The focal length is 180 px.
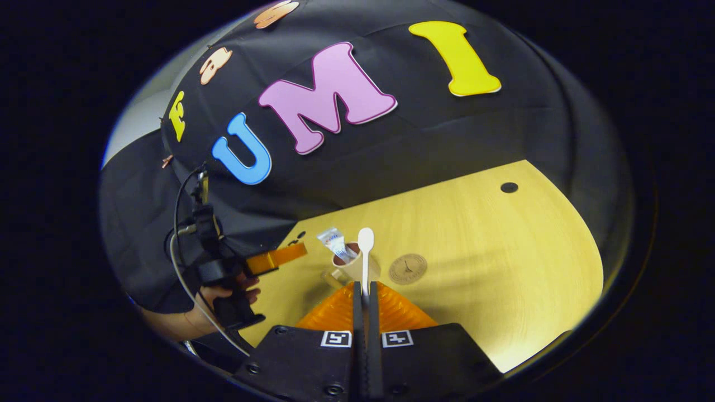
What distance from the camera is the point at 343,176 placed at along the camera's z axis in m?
0.625

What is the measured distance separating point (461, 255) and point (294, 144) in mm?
597

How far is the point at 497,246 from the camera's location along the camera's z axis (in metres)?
0.279

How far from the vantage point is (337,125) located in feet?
1.603

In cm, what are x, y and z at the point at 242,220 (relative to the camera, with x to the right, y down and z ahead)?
(-60.8, 8.8, 80.0)

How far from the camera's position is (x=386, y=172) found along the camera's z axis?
59.2 centimetres

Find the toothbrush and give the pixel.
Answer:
(365, 259)

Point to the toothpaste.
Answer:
(335, 243)

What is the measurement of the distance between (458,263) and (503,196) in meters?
0.246

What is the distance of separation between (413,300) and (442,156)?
0.470 m

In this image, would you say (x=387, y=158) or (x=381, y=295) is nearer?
(x=381, y=295)

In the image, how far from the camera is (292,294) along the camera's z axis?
18.88 inches

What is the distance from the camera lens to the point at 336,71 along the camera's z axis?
0.347 meters

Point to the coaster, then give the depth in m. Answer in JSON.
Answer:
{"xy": [408, 268], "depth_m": 0.372}

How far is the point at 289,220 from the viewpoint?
851 mm

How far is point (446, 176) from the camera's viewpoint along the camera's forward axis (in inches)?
21.68

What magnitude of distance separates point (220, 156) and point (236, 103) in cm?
27.5

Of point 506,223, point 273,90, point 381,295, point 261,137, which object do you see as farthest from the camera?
point 261,137

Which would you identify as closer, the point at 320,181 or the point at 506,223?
the point at 506,223

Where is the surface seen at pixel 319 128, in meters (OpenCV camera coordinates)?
(-0.120, -0.271, 0.497)
